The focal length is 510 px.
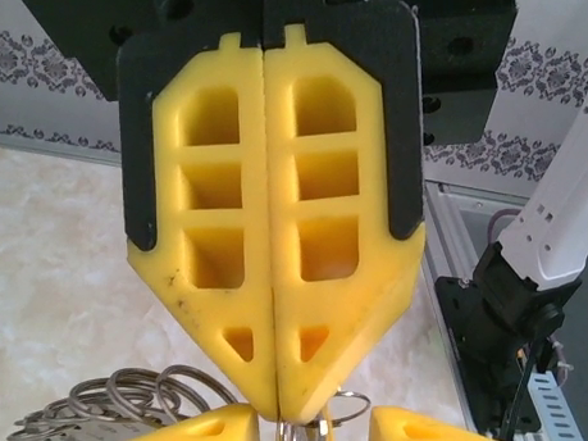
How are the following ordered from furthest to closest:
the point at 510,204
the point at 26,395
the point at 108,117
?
the point at 510,204 > the point at 108,117 > the point at 26,395

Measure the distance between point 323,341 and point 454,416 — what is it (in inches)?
18.22

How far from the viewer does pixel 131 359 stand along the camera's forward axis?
0.46 m

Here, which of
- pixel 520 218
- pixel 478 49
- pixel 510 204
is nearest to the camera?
pixel 478 49

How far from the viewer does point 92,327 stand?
1.555 ft

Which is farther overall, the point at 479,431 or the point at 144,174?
the point at 479,431

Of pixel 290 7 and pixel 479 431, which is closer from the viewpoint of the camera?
pixel 290 7

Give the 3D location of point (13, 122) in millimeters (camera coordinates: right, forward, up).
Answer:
(-388, 714, 135)

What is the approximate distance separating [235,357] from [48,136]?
29.31 inches

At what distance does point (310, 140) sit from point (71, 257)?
0.51m

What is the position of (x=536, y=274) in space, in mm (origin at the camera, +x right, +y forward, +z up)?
(213, 431, -48)

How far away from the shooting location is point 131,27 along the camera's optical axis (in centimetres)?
10.9

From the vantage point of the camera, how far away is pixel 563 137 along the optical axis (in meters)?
0.75

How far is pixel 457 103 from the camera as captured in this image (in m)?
0.13

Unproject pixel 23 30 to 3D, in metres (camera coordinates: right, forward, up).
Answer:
(-0.331, 0.636, 0.233)

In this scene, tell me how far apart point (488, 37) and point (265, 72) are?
2.33 inches

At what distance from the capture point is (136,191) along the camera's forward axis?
0.09 metres

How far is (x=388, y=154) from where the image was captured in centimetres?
8.1

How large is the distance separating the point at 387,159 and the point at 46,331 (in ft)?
1.52

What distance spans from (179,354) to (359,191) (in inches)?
16.83

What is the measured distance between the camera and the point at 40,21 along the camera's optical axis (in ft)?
0.35

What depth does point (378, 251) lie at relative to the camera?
0.08m
